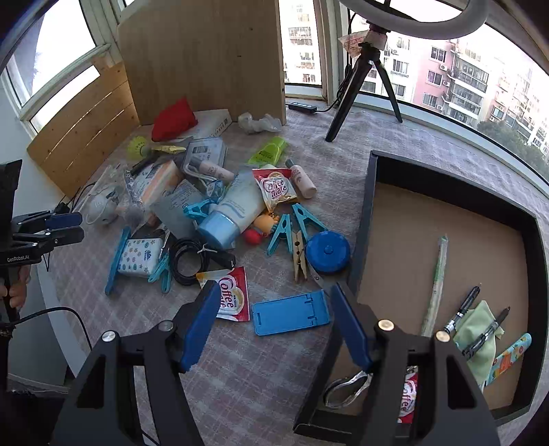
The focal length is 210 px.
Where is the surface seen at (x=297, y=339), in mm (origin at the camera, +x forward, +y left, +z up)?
(191, -23, -111)

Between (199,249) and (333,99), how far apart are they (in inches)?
15.73

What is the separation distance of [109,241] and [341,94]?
50.4 centimetres

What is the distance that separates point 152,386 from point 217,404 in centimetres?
18.3

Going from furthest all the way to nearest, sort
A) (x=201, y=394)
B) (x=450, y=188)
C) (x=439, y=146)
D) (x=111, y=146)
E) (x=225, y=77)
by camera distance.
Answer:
(x=111, y=146) > (x=225, y=77) > (x=439, y=146) > (x=450, y=188) > (x=201, y=394)

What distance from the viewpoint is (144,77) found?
1.341 feet

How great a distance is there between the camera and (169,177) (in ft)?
1.01

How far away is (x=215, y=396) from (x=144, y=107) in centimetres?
74.5

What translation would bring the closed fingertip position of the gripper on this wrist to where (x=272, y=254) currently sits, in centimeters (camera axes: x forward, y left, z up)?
(11.5, 0.3, 0.6)

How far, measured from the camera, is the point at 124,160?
18.01 inches

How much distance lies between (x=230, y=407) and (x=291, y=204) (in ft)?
0.83

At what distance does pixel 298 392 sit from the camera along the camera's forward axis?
160 mm

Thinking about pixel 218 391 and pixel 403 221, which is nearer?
pixel 218 391

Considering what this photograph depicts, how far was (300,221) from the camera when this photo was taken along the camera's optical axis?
0.25 meters

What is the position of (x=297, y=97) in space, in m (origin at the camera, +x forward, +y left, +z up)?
(0.438, -0.054, 0.317)

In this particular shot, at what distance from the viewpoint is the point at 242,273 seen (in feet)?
0.77

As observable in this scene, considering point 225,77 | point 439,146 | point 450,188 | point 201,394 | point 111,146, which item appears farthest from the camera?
point 111,146

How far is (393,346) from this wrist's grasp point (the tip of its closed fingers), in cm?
8.2

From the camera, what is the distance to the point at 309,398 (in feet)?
0.40

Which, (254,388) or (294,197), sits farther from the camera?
(294,197)

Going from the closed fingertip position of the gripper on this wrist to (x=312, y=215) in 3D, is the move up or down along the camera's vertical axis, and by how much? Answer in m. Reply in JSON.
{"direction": "up", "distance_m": 0.052}

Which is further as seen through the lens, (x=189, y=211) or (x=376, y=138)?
(x=376, y=138)

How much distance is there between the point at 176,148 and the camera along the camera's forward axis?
0.27 m

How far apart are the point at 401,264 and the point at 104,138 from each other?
831 millimetres

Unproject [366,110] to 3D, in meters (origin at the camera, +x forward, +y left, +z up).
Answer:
(0.376, -0.199, 0.256)

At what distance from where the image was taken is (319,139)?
337mm

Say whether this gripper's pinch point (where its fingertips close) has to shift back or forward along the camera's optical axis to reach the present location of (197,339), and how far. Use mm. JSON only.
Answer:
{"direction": "back", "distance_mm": 53}
